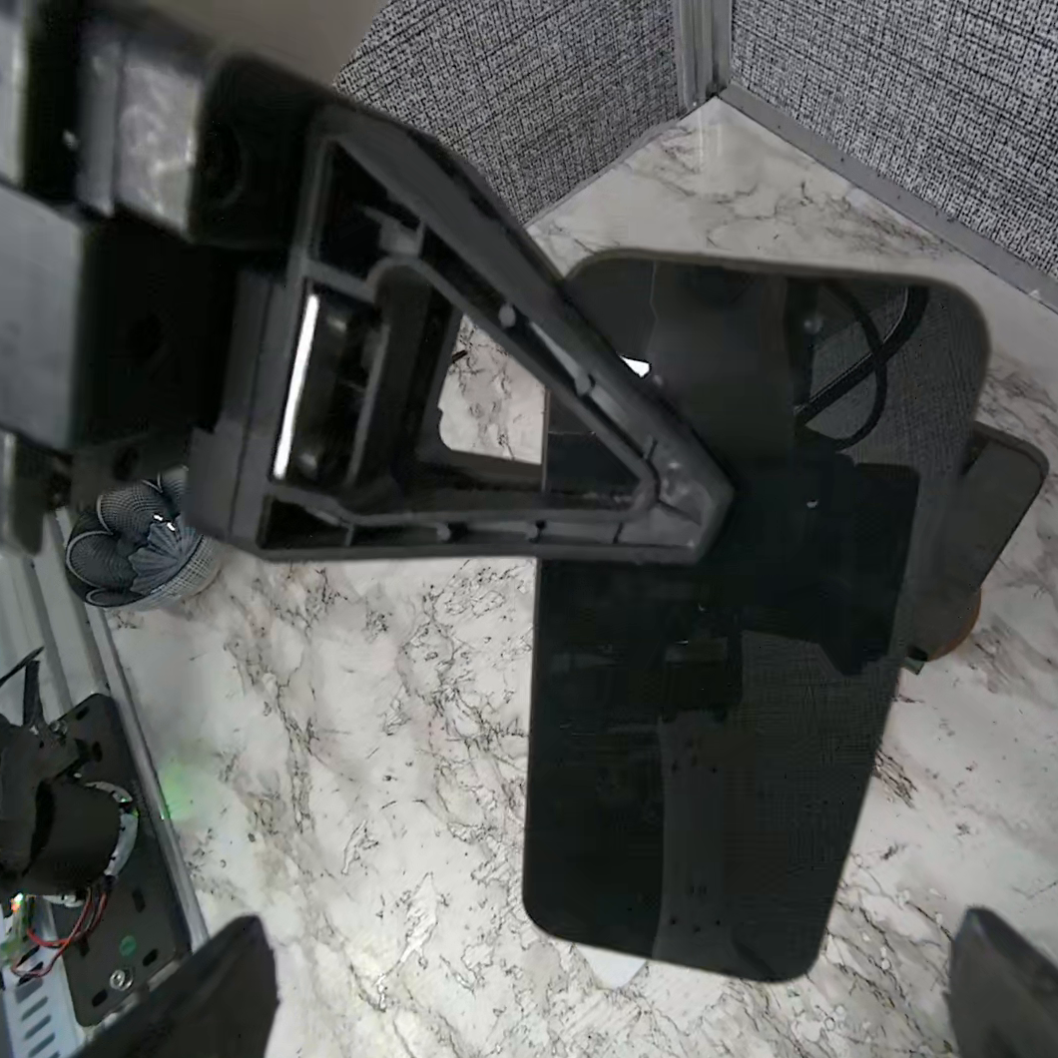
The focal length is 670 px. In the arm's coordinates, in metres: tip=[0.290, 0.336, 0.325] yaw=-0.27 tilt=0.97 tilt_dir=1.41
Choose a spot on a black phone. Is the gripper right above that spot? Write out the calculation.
Black phone: at (706, 748)
Where the gripper would land: (641, 955)
Gap right in the picture ≈ 0.018 m
Gap up in the picture ≈ 0.035 m
Picture right, in the arm's axes = (cos(yaw), sin(yaw)) = (cos(-0.27), sin(-0.27)) = (0.964, -0.267)
Picture up, in the arm's axes = (-sin(yaw), cos(yaw)) = (0.267, 0.964)
Move = gap right · picture right + gap up · picture up = 0.018 · (0.964, -0.267) + 0.035 · (0.267, 0.964) = (0.027, 0.029) m
Goal = tip + move = (0.290, 0.336) + (0.027, 0.029) = (0.317, 0.365) m
Distance to move = √(0.027² + 0.029²) = 0.040 m
Lined up (within 0.02 m)? 0.040 ≥ 0.02, so no
